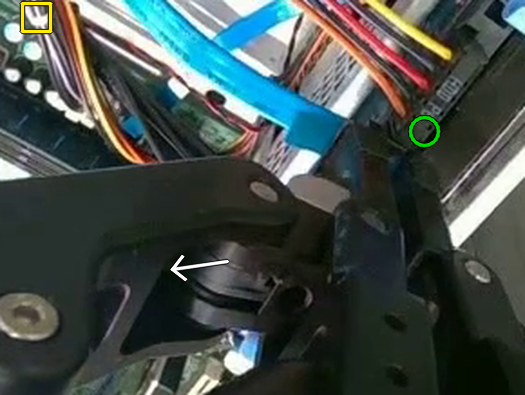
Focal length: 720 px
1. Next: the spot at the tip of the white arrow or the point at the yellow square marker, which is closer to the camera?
The spot at the tip of the white arrow
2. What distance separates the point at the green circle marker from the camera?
6.1 in
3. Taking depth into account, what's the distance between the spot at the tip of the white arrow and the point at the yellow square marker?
6.2 in
